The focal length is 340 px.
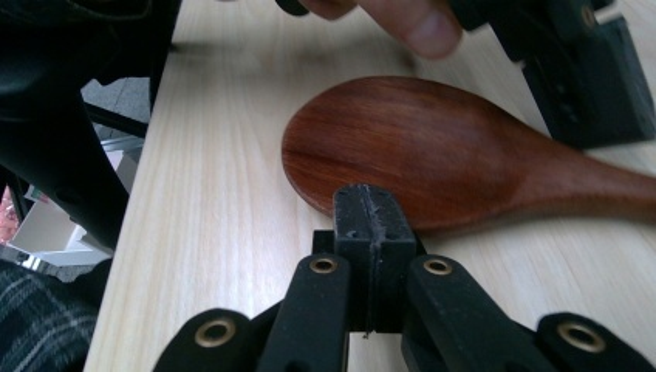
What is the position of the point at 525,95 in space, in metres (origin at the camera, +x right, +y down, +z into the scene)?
(0.088, -0.041, 0.148)

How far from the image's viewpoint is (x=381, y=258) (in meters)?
0.073

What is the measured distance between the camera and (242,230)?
0.133 meters

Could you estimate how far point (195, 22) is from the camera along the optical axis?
0.765ft

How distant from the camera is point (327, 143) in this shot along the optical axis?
5.19 inches

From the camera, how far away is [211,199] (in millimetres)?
143

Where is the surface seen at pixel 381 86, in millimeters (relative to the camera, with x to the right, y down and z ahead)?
(24, -45, 148)

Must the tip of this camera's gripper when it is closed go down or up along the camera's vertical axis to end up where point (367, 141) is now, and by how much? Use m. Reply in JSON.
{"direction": "up", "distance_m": 0.025}

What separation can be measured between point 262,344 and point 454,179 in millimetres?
74

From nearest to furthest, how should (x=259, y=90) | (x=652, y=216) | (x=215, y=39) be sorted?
(x=652, y=216), (x=259, y=90), (x=215, y=39)

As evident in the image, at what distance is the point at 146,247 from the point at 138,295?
20 millimetres

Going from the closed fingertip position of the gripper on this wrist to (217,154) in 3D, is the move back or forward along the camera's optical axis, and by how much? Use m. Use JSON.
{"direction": "forward", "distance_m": 0.045}

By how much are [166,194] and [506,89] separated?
16.1cm

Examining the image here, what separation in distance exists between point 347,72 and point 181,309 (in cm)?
13.5

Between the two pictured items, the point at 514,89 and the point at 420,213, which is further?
the point at 514,89

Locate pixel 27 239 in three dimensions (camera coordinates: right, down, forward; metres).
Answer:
(-0.664, 0.116, 0.738)

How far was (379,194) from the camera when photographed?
9.2cm

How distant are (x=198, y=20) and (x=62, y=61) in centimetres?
8.7

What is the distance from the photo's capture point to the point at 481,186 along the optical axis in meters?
0.100

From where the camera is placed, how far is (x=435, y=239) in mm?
100

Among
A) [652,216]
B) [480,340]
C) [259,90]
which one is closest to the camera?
[480,340]

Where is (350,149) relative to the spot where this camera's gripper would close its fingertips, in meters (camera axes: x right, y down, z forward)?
(0.000, -0.022, 0.014)

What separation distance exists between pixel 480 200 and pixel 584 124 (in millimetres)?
47

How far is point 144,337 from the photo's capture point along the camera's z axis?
115 mm

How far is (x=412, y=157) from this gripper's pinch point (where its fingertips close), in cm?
2.8

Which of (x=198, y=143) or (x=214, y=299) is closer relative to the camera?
(x=214, y=299)

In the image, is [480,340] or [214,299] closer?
[480,340]
